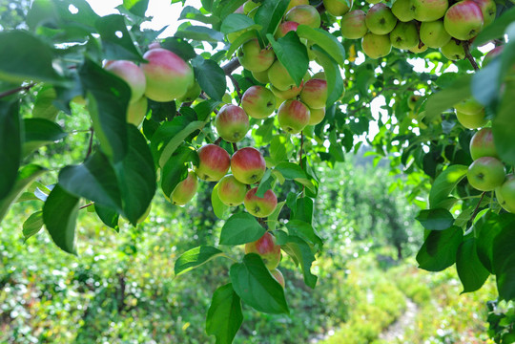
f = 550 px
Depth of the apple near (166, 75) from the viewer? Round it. 22 inches
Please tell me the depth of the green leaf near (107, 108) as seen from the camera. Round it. 18 inches
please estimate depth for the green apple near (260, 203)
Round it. 30 inches
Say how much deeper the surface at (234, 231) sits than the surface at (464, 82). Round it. 8 inches
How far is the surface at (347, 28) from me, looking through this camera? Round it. 34 inches
